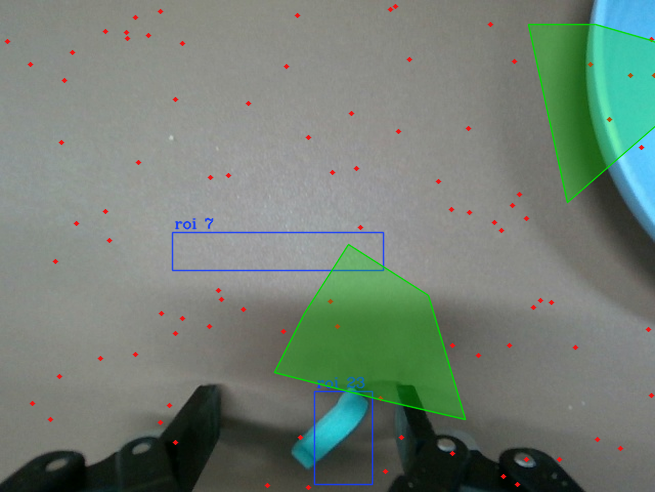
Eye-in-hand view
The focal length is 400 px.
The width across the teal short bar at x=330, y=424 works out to 0.011 m.
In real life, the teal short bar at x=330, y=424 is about 0.033 m long.
